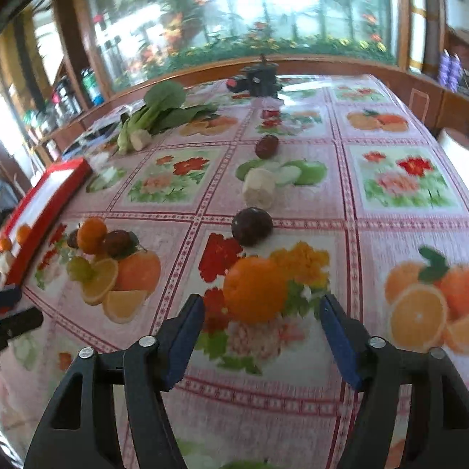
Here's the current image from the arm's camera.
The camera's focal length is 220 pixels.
### Hey, how wide's the dark round fruit at (252, 225) (centimetres)?
2.8 centimetres

### Width of the orange at (254, 285) please. I need it in centimetres.
3.4 centimetres

### For the log: distance between the dark round fruit at (252, 225) and the green grape at (80, 271) (centimetres)?
15.7 centimetres

### Tell me the distance from the camera to the orange at (254, 285). I need it in centimetres.
11.0 centimetres

### How far away from the viewer does the green grape at (80, 271) sit (centimetres)?
14.7 centimetres

